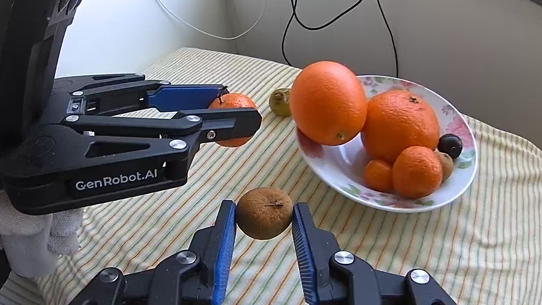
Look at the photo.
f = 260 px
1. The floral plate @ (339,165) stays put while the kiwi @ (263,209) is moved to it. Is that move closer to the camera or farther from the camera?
Farther
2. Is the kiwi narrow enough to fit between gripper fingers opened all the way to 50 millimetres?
Yes
